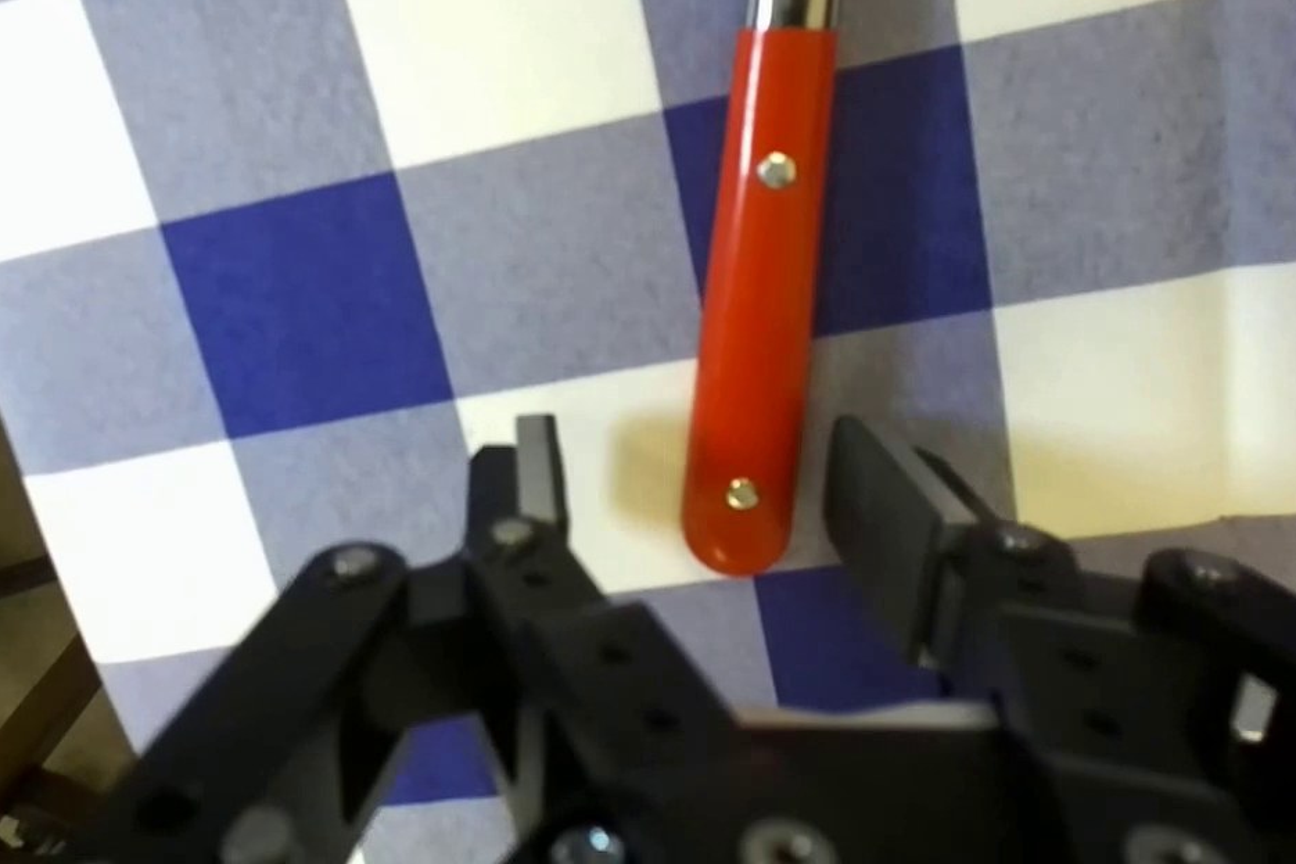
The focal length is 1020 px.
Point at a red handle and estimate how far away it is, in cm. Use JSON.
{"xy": [760, 283], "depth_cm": 15.6}
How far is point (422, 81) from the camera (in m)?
0.16
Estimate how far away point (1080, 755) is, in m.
0.09
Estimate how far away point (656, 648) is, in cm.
9.7
